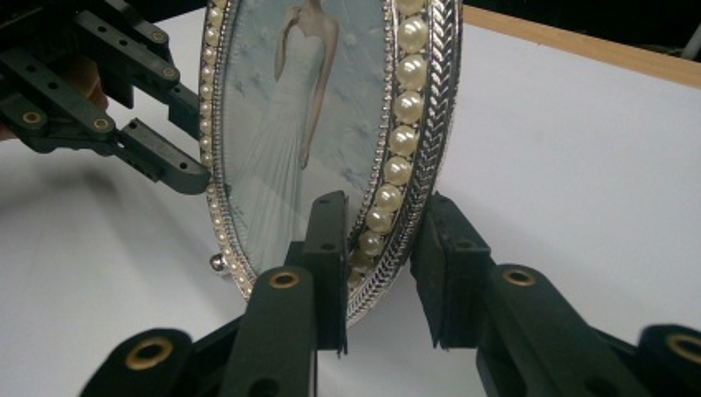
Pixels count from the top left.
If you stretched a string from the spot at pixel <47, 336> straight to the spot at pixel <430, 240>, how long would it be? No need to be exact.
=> 20 cm
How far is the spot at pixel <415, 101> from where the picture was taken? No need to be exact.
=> 8 cm
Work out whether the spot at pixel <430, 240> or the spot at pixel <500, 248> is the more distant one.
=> The spot at pixel <500, 248>
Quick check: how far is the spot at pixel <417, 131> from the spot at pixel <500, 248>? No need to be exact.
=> 14 cm
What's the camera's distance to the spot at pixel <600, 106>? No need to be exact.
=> 28 cm
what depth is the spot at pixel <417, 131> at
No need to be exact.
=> 8 cm
